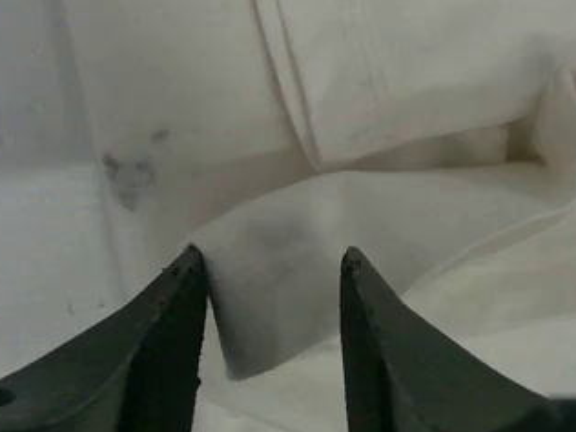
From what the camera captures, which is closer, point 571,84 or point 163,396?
point 163,396

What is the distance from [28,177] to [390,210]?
0.086 m

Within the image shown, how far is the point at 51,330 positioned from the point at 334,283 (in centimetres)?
7.7

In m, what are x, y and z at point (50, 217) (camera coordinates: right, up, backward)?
(-0.057, 0.000, -0.173)

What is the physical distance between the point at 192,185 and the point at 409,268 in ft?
0.185

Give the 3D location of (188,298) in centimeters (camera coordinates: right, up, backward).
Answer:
(-1.8, -1.5, -12.9)

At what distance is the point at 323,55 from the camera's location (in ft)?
0.538

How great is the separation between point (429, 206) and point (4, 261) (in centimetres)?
10.4

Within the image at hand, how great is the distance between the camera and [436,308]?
19.0 centimetres

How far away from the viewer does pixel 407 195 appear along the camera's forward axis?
17.3 cm

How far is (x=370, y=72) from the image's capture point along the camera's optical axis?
169 millimetres

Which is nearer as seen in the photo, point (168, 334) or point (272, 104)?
point (168, 334)

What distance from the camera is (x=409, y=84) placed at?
0.566 feet

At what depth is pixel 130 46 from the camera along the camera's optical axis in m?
0.156

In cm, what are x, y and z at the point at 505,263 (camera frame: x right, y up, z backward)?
(5.9, -1.3, -19.2)

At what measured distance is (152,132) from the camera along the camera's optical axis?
0.544 feet

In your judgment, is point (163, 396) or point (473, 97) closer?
point (163, 396)

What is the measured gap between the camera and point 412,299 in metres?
0.183

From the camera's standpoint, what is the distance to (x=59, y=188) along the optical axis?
169 millimetres

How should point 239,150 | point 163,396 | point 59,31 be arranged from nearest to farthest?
point 163,396, point 59,31, point 239,150

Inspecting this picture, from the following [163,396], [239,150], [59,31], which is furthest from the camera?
[239,150]

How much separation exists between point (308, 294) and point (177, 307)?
5.3 centimetres

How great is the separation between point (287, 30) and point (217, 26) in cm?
1.6
